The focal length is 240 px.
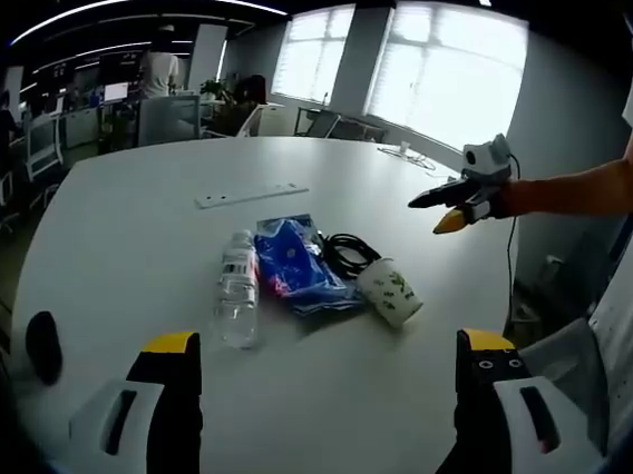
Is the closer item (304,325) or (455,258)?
(304,325)

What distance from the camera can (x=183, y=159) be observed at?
659mm

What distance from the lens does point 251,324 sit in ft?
0.774

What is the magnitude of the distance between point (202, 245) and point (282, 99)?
4.355 m

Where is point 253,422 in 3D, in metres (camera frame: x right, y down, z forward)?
(-0.063, 0.177, 0.167)

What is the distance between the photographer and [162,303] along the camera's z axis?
0.250 metres

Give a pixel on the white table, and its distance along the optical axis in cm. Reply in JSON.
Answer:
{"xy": [133, 206], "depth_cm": 39.8}

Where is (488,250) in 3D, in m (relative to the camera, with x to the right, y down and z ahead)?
(0.515, 0.045, 0.567)

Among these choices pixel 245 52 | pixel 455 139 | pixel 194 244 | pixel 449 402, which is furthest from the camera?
pixel 245 52

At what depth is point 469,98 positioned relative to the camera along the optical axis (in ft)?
5.658

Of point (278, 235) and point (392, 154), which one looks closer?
point (278, 235)

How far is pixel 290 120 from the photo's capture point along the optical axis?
136.90 inches

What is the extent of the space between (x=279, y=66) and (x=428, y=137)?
3418 mm

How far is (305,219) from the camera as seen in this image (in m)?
0.439

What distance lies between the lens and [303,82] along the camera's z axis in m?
3.431

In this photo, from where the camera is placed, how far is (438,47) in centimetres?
172.1

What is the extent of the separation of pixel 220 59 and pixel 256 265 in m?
6.276

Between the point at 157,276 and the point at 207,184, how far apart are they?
0.327 m
